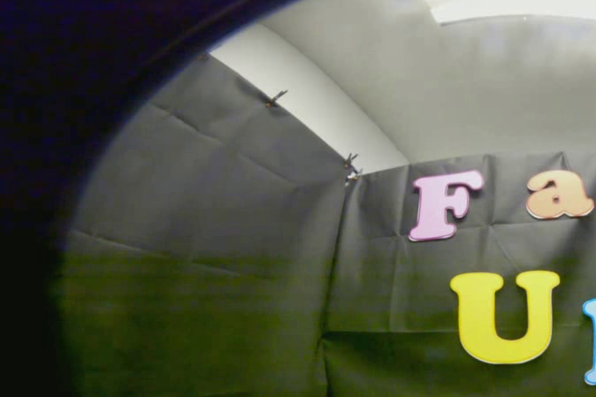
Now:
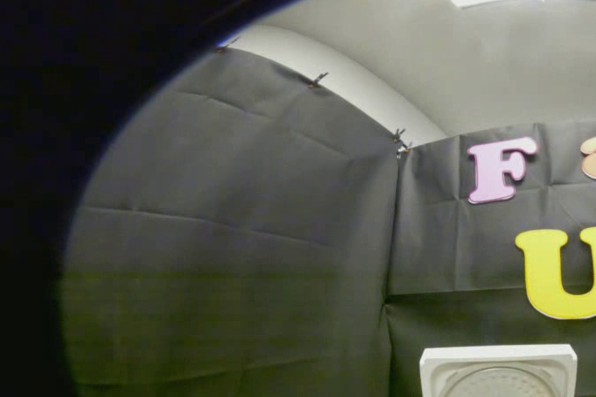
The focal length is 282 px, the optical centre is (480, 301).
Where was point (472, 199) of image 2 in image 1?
[412, 236]
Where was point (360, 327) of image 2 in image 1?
[297, 362]
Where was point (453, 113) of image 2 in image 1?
[415, 137]
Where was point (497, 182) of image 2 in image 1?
[439, 219]
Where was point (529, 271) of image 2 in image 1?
[462, 316]
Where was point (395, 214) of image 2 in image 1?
[337, 246]
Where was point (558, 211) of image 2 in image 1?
[496, 253]
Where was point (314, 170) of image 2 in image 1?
[259, 199]
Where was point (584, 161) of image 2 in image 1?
[529, 198]
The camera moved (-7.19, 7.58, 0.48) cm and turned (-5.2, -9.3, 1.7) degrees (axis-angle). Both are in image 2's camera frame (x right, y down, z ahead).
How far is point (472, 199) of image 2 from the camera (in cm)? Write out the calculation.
Match in image 1: (412, 236)
Lens distortion: too large to triangulate
Estimated depth ≈ 106.0 cm
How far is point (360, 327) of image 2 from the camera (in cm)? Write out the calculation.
Match in image 1: (297, 362)
Lens distortion: too large to triangulate
Estimated depth ≈ 95.0 cm
